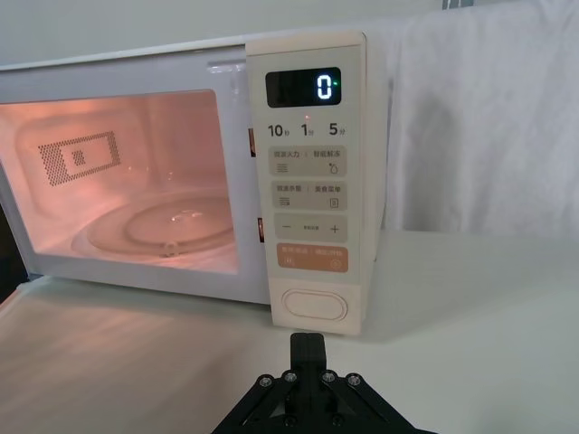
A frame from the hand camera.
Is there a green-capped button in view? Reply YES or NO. NO
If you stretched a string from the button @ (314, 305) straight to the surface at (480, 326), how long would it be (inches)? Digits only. 6.4
